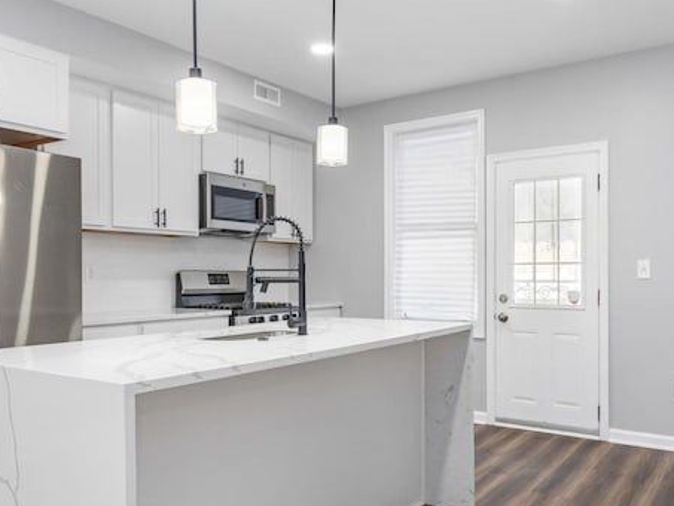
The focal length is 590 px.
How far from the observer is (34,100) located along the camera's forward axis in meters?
3.13

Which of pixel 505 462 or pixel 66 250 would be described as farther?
pixel 505 462

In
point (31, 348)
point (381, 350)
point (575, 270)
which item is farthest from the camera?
point (575, 270)

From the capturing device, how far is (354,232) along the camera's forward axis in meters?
5.31

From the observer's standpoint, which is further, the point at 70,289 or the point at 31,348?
the point at 70,289

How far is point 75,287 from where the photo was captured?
3037 mm

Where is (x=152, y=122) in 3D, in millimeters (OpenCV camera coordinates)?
(-1241, -873, 4018)

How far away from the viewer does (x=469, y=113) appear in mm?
4704

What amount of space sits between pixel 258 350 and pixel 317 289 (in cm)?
375

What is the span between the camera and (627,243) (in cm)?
402

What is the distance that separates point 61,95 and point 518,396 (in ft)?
11.9

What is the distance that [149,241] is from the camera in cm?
430

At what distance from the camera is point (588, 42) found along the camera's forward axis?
12.8ft

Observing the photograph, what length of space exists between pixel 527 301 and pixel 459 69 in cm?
178

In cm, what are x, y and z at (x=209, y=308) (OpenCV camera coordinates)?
(-96, 42, 443)

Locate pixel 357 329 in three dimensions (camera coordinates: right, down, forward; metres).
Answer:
(0.09, 0.33, 2.52)

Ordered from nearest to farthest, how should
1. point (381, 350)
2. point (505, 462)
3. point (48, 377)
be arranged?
point (48, 377) → point (381, 350) → point (505, 462)

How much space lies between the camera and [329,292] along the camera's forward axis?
17.9 ft

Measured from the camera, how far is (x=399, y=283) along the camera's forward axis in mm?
5096

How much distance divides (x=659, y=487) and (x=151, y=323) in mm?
3043

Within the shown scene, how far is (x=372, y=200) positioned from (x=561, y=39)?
199cm

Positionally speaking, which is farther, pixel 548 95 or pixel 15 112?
pixel 548 95

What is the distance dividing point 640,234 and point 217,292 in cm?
308
